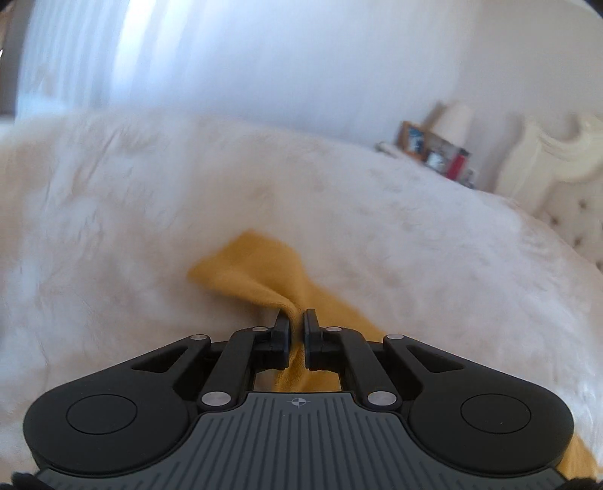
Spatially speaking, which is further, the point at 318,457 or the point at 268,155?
the point at 268,155

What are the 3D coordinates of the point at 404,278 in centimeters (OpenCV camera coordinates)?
(9.8, 2.7, 25.4)

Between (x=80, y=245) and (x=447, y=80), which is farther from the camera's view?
(x=447, y=80)

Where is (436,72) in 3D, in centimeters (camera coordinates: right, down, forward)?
(71.7, -94.2, 114.0)

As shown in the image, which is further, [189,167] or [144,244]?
[189,167]

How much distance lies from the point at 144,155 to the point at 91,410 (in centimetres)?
22.5

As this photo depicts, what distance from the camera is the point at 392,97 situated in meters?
1.165

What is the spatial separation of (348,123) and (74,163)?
1.196 meters

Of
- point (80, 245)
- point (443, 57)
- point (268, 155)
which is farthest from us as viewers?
point (443, 57)

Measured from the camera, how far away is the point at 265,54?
83.0 centimetres

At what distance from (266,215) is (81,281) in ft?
0.510

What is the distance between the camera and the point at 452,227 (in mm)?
405

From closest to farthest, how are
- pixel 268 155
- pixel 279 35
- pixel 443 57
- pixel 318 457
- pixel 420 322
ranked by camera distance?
pixel 318 457
pixel 420 322
pixel 268 155
pixel 279 35
pixel 443 57

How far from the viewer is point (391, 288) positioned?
237 mm

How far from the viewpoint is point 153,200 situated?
186 mm

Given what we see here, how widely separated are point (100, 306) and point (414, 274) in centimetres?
26.4

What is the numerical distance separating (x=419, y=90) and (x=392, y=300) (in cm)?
140.0

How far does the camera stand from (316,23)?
805 mm

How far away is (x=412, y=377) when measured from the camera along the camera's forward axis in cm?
6.9

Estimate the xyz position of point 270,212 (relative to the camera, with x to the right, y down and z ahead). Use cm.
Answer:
(-2.7, -3.3, 24.1)

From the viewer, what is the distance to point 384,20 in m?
0.872

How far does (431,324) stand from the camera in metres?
0.221

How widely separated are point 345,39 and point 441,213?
3.030ft
